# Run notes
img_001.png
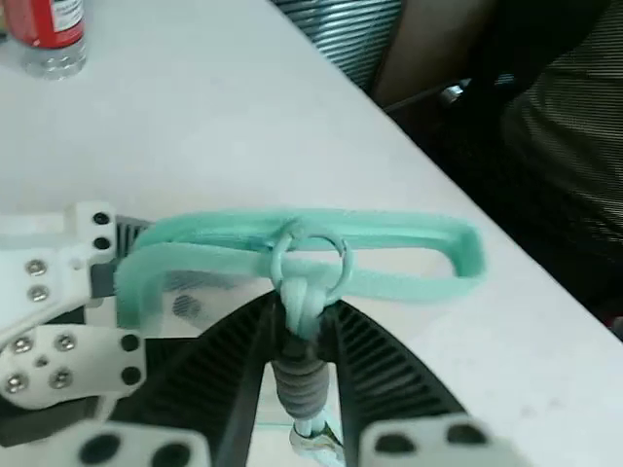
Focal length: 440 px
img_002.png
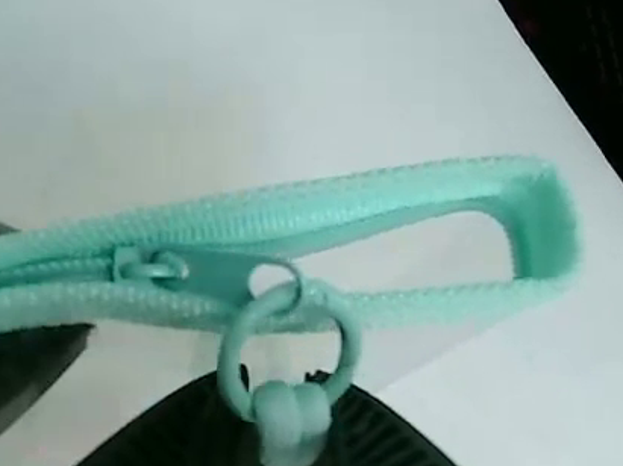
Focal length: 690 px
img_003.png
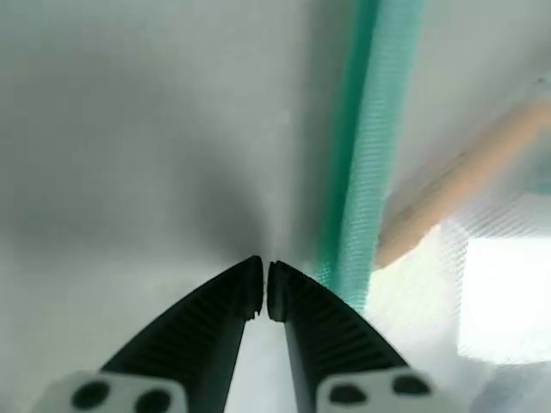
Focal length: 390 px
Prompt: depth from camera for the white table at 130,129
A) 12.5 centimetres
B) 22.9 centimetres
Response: A)

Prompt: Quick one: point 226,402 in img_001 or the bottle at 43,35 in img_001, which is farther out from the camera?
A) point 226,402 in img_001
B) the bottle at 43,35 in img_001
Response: B)

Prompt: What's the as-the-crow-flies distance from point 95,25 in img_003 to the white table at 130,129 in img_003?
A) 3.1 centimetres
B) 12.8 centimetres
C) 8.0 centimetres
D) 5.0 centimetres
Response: A)

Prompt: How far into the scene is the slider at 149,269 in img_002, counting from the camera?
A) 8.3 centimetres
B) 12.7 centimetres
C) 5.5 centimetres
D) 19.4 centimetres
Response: B)

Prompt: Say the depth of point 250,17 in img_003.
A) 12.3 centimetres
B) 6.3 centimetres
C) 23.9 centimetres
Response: A)

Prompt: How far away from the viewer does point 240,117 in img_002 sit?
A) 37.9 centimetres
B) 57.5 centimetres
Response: A)

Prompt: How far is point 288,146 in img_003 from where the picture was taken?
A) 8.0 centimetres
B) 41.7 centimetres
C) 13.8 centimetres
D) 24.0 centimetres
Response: C)

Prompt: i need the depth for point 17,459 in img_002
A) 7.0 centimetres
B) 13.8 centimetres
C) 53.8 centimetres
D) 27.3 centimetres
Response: D)

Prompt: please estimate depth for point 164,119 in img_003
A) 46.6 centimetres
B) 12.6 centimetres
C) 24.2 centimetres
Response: B)

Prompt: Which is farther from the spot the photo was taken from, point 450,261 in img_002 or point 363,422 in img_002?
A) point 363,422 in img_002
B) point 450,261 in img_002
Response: B)

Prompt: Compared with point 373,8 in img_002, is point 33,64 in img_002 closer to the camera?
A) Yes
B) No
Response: A)

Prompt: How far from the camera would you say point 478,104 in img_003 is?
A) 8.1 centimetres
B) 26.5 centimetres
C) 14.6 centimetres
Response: C)

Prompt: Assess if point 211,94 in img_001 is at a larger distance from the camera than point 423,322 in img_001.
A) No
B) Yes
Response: B)

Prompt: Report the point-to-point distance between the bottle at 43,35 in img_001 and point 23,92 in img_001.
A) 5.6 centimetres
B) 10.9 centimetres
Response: A)

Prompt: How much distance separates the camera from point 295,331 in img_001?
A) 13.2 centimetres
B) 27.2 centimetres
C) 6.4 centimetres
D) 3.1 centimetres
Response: A)

